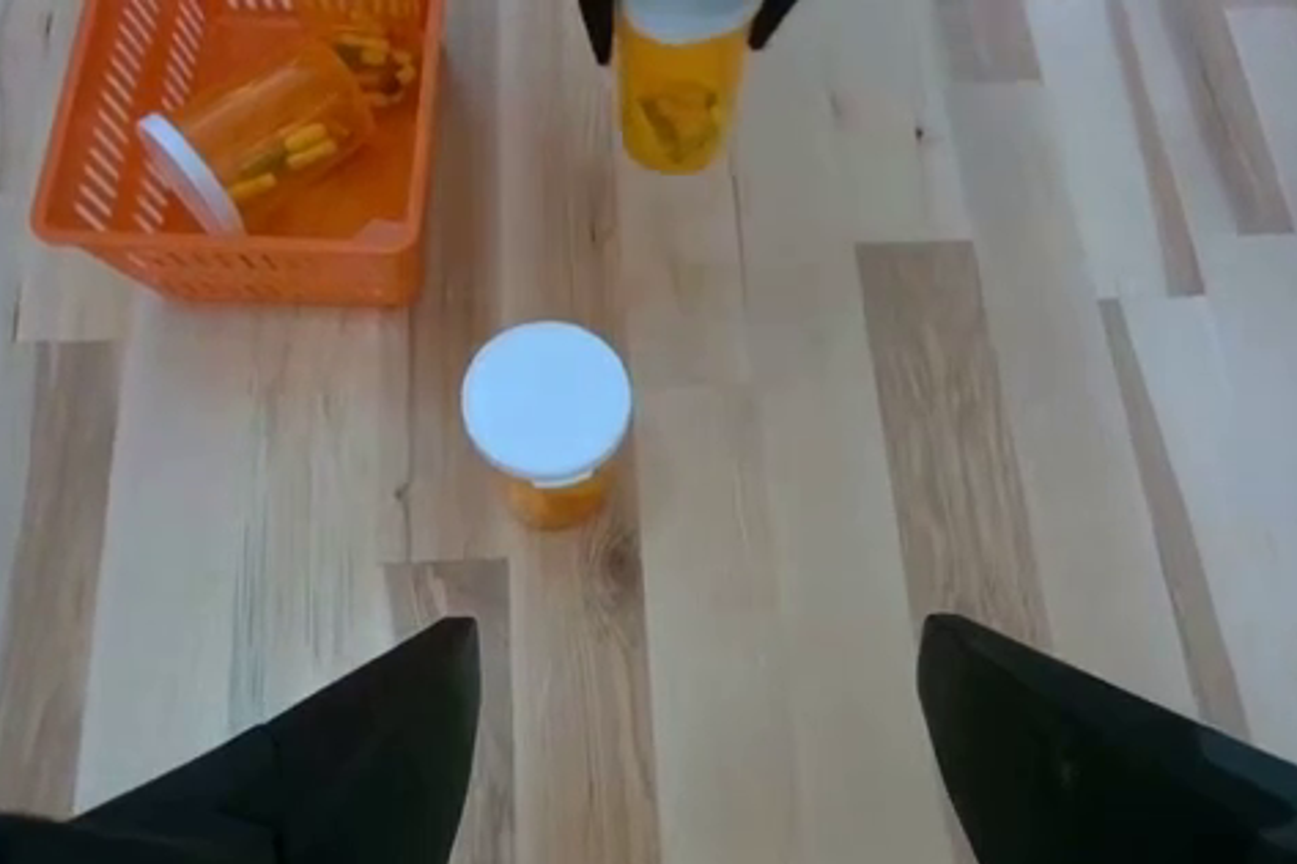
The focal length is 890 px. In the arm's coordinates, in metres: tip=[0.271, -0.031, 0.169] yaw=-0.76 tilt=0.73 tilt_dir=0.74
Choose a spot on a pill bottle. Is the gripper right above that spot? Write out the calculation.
Pill bottle: pixel (547, 379)
Where the gripper would land: (630, 774)
Offset right in the image ≈ -0.027 m
Offset up in the image ≈ 0.096 m
Image right, in the arm's axes = (cos(yaw), sin(yaw)) = (cos(-0.76), sin(-0.76)) = (0.725, -0.689)
Image up, in the arm's axes = (-sin(yaw), cos(yaw)) = (0.689, 0.725)
Move = offset right * image right + offset up * image up = -0.027 * (0.725, -0.689) + 0.096 * (0.689, 0.725) = (0.047, 0.088) m
Target = tip + move = (0.271, -0.031) + (0.047, 0.088) = (0.318, 0.057) m
Distance to move = sqrt(0.047^2 + 0.088^2) = 0.100 m
Lined up (within 0.02 m)? 0.100 >= 0.02, so no
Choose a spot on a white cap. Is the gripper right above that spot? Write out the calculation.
White cap: pixel (187, 174)
Where the gripper would land: (630, 774)
Offset right in the image ≈ -0.147 m
Offset up in the image ≈ 0.183 m
Image right, in the arm's axes = (cos(yaw), sin(yaw)) = (cos(-0.76), sin(-0.76)) = (0.725, -0.689)
Image up, in the arm's axes = (-sin(yaw), cos(yaw)) = (0.689, 0.725)
Move = offset right * image right + offset up * image up = -0.147 * (0.725, -0.689) + 0.183 * (0.689, 0.725) = (0.020, 0.234) m
Target = tip + move = (0.271, -0.031) + (0.020, 0.234) = (0.291, 0.203) m
Distance to move = sqrt(0.020^2 + 0.234^2) = 0.235 m
Lined up (within 0.02 m)? 0.235 >= 0.02, so no
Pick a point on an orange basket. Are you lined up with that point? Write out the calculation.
Orange basket: pixel (163, 50)
Where the gripper would land: (630, 774)
Offset right in the image ≈ -0.169 m
Offset up in the image ≈ 0.240 m
Image right, in the arm's axes = (cos(yaw), sin(yaw)) = (cos(-0.76), sin(-0.76)) = (0.725, -0.689)
Image up, in the arm's axes = (-sin(yaw), cos(yaw)) = (0.689, 0.725)
Move = offset right * image right + offset up * image up = -0.169 * (0.725, -0.689) + 0.240 * (0.689, 0.725) = (0.043, 0.290) m
Target = tip + move = (0.271, -0.031) + (0.043, 0.290) = (0.314, 0.259) m
Distance to move = sqrt(0.043^2 + 0.290^2) = 0.293 m
Lined up (within 0.02 m)? 0.293 >= 0.02, so no
